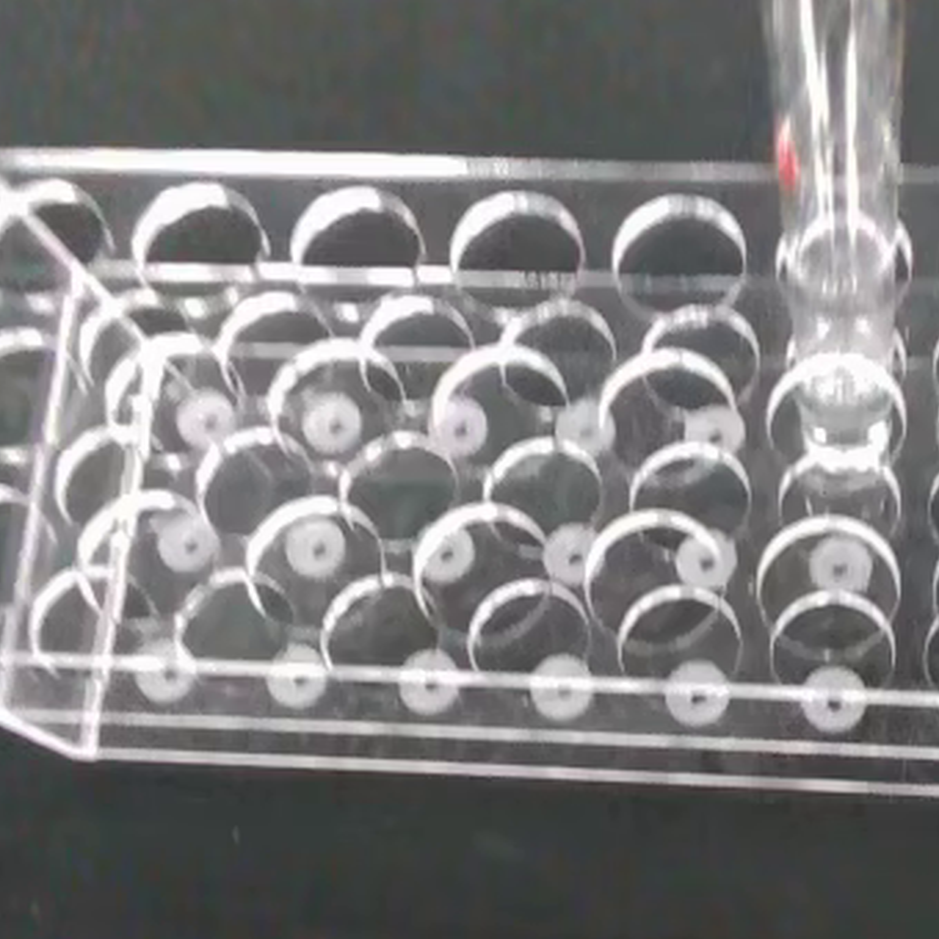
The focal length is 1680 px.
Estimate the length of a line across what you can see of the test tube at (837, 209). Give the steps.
Real span ≈ 1.6 cm
Edges: (782, 209), (896, 209)
Span in pixels = 896 - 782 = 114 px
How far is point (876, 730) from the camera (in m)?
0.292
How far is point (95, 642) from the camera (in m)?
0.300
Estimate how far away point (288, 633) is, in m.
0.303
